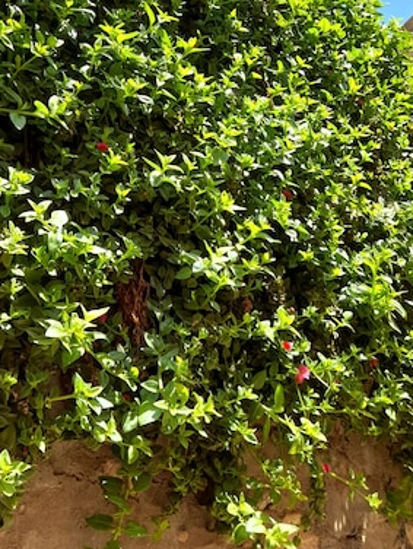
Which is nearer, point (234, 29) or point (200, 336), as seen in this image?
point (200, 336)

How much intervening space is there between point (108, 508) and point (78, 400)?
40 centimetres

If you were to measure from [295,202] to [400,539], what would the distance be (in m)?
1.21

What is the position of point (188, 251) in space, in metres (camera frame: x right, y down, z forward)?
(-0.05, -0.06, 1.84)

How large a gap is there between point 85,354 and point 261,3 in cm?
145

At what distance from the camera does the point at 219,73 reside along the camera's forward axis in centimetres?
216

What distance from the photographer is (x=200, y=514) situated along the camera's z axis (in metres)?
1.95

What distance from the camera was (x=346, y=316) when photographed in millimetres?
2157

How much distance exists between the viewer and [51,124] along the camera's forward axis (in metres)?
1.68

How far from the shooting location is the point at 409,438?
2.42 meters

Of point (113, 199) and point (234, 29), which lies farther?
point (234, 29)

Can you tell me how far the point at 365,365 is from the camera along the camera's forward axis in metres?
2.28

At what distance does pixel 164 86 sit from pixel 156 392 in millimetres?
852

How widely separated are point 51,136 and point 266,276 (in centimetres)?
77

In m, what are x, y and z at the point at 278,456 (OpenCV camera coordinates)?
(0.21, 0.53, 2.09)

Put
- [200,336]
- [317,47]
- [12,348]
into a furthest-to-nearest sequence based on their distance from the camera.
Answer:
[317,47] > [200,336] > [12,348]

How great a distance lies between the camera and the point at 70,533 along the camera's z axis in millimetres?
1719

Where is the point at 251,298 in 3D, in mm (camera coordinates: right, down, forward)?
(131, 68, 2008)

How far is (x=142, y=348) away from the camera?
1.74 m

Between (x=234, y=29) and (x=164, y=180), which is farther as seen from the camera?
(x=234, y=29)

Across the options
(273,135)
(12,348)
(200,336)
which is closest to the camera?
(12,348)

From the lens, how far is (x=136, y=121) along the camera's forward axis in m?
1.86

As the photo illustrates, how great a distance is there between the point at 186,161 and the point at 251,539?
1005mm
